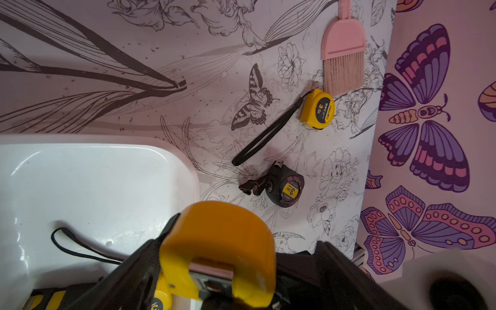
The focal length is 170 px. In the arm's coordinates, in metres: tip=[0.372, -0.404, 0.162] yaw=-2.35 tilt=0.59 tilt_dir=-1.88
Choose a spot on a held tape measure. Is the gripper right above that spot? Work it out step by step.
Held tape measure: at (217, 241)
Spot straight below the gripper: (181, 172)
Gap right in the picture ≈ -0.018 m (measured in the arm's xy plane; from this camera angle, the point appears right of the landing spot)
Gap up in the picture ≈ 0.020 m (measured in the arm's xy plane; from this camera angle, the point appears below the landing spot)
Picture right, in the arm's axes = (cos(yaw), sin(yaw)) = (cos(-2.35), sin(-2.35)) = (-0.703, -0.711)
Picture up, in the arm's axes = (-sin(yaw), cos(yaw)) = (0.711, -0.703)
Move = gap right · picture right + gap up · picture up = -0.018 · (-0.703, -0.711) + 0.020 · (0.711, -0.703) = (0.027, -0.001) m
Target = tip + move = (0.372, -0.404) + (0.027, -0.001) = (0.399, -0.405) m
Length of the move = √(0.027² + (-0.001)²) = 0.027 m
Lined up (within 0.02 m)? 0.027 ≥ 0.02, so no
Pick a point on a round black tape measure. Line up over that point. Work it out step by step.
Round black tape measure: at (286, 187)
Spot straight below the gripper: (181, 172)
Gap right in the picture ≈ 0.141 m
Gap up in the picture ≈ -0.035 m
Picture right, in the arm's axes = (cos(yaw), sin(yaw)) = (cos(-2.35), sin(-2.35)) = (-0.703, -0.711)
Picture up, in the arm's axes = (-sin(yaw), cos(yaw)) = (0.711, -0.703)
Move = gap right · picture right + gap up · picture up = 0.141 · (-0.703, -0.711) + (-0.035) · (0.711, -0.703) = (-0.124, -0.076) m
Target = tip + move = (0.372, -0.404) + (-0.124, -0.076) = (0.248, -0.480) m
Length of the move = √((-0.124)² + (-0.076)²) = 0.145 m
Lined up to begin with (within 0.02 m)? 0.145 ≥ 0.02, so no
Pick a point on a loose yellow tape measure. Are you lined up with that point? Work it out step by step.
Loose yellow tape measure: at (318, 108)
Spot straight below the gripper: (181, 172)
Gap right in the picture ≈ 0.209 m
Gap up in the picture ≈ 0.074 m
Picture right, in the arm's axes = (cos(yaw), sin(yaw)) = (cos(-2.35), sin(-2.35)) = (-0.703, -0.711)
Picture up, in the arm's axes = (-sin(yaw), cos(yaw)) = (0.711, -0.703)
Move = gap right · picture right + gap up · picture up = 0.209 · (-0.703, -0.711) + 0.074 · (0.711, -0.703) = (-0.094, -0.201) m
Target = tip + move = (0.372, -0.404) + (-0.094, -0.201) = (0.278, -0.605) m
Length of the move = √((-0.094)² + (-0.201)²) = 0.222 m
Lined up (within 0.02 m)? 0.222 ≥ 0.02, so no
